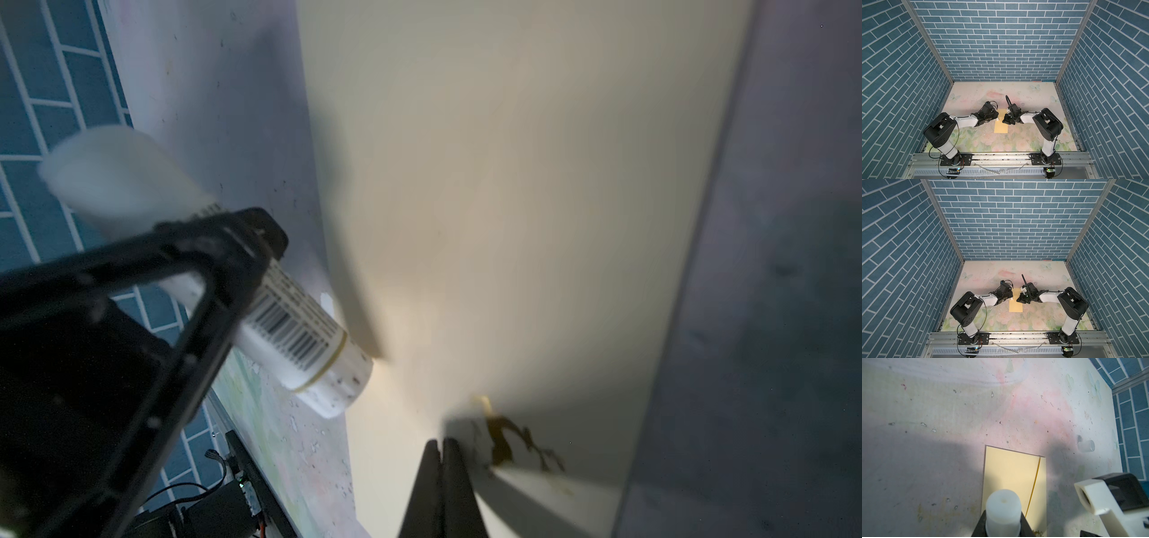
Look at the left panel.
Quick one: depth of the white glue stick @ <298, 335>? 88 mm
Give me the range from the camera to the spot at <532, 275>. 64 mm
how far away is the spot at <204, 210> from the camera in this shot 77 mm
Give the depth of the spot at <513, 509> relative to the camera. 85 mm
